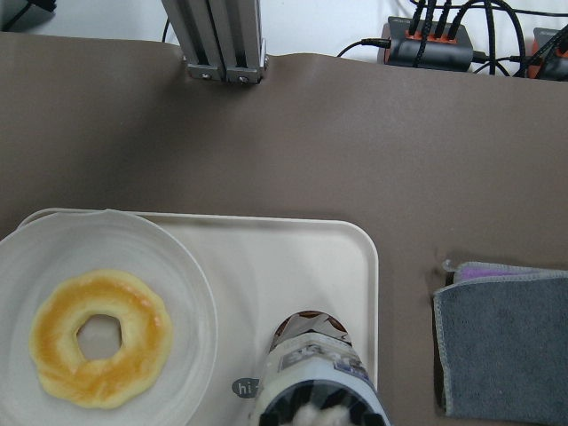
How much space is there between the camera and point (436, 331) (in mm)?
352

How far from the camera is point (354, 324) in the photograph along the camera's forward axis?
35.3 cm

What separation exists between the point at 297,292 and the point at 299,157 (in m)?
0.12

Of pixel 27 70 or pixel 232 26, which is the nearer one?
pixel 232 26

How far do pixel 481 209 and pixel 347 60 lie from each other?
0.608 feet

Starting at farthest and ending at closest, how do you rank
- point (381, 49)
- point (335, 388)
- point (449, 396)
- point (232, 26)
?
1. point (381, 49)
2. point (449, 396)
3. point (232, 26)
4. point (335, 388)

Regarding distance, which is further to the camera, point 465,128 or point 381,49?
point 381,49

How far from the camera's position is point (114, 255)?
0.35m

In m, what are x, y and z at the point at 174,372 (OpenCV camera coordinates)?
(-0.091, 0.133, 0.339)

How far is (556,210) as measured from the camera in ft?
1.22

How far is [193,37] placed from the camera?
0.33m

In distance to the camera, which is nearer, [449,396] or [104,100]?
[449,396]

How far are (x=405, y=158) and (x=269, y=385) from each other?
9.80 inches

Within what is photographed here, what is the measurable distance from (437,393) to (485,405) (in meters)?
0.04

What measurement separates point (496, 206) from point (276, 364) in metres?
0.26

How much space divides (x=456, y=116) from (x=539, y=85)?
0.09 metres

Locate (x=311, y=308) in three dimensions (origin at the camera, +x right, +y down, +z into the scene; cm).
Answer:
(2.2, 8.4, 35.4)

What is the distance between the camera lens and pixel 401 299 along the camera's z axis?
359 mm

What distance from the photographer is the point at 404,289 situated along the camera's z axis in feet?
1.18

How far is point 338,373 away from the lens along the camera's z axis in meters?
0.20

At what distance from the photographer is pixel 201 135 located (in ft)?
1.23

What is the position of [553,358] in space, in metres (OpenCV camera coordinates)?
(0.229, 0.125, 0.349)

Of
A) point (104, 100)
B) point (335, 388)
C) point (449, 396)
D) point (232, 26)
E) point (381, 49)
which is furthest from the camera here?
point (381, 49)
